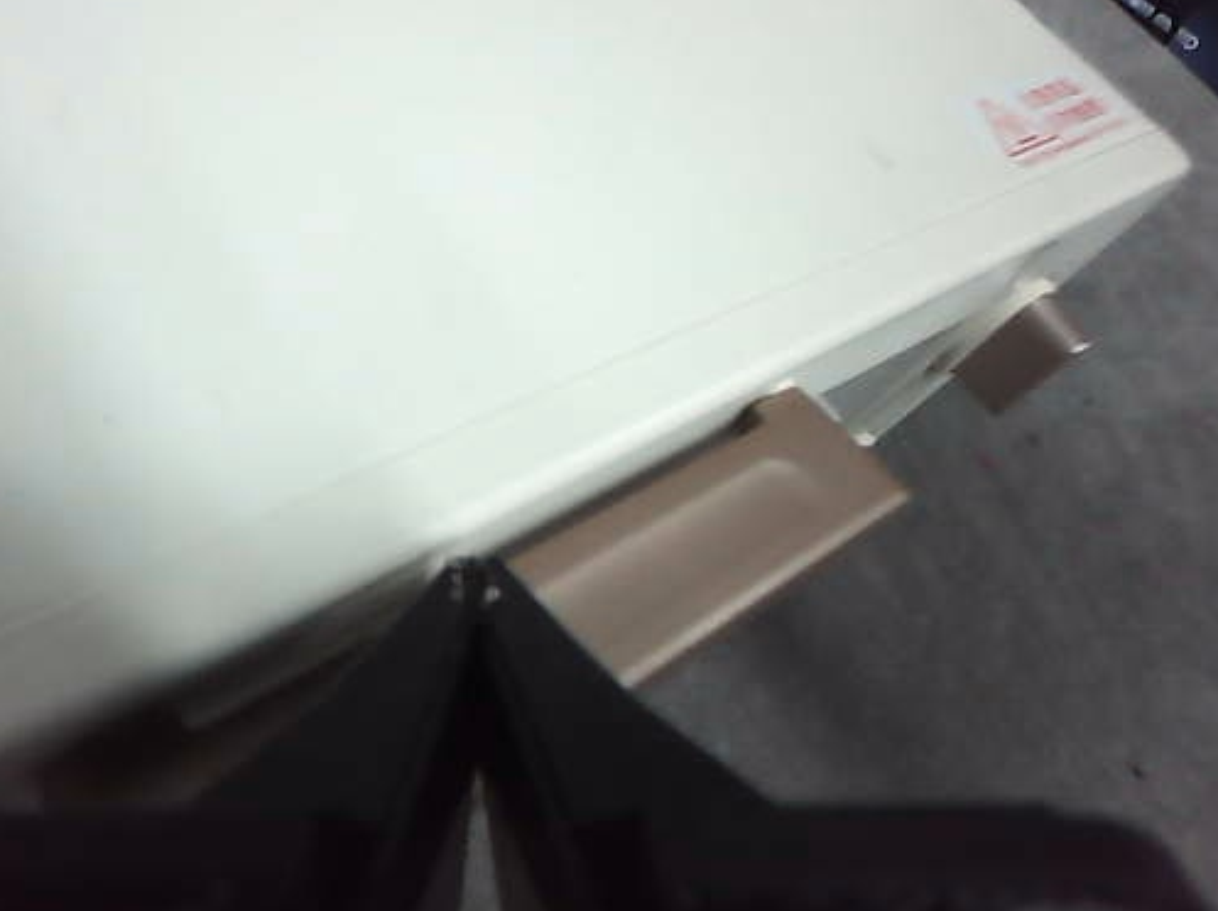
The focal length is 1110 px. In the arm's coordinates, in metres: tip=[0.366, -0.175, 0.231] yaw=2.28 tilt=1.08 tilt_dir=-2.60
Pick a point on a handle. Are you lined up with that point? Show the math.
Handle: pixel (714, 530)
Where the gripper would land, going straight down: (454, 682)
Error right in the picture: about 0.043 m
Error up in the picture: about 0.033 m
Picture right, in the arm's axes = (cos(yaw), sin(yaw)) = (cos(2.28), sin(2.28)) = (-0.651, 0.759)
Picture up, in the arm's axes = (-sin(yaw), cos(yaw)) = (-0.759, -0.651)
Move = error right * picture right + error up * picture up = 0.043 * (-0.651, 0.759) + 0.033 * (-0.759, -0.651) = (-0.053, 0.011) m
Target = tip + move = (0.366, -0.175) + (-0.053, 0.011) = (0.313, -0.164) m
Length of the move = sqrt((-0.053)^2 + 0.011^2) = 0.054 m
Lined up (within 0.02 m)? 0.054 >= 0.02, so no
